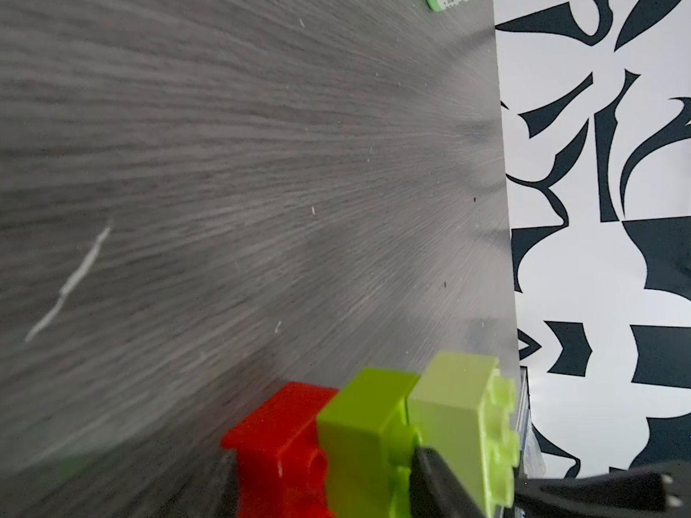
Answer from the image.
| the pale yellow-green brick at (461, 419) range from camera | 9.1 cm |
| pixel (668, 265) camera range | 61.4 cm |
| the red brick at (278, 479) depth (from camera) | 8.2 cm |
| dist pixel (668, 265) to the lime brick at (367, 449) | 70.5 cm |
| the lime brick at (367, 449) depth | 8.7 cm |
| relative depth pixel (675, 124) wrt pixel (393, 83) | 37.6 cm |
| camera depth of pixel (268, 419) | 9.6 cm |
| camera-to-pixel (84, 253) distance | 6.2 cm |
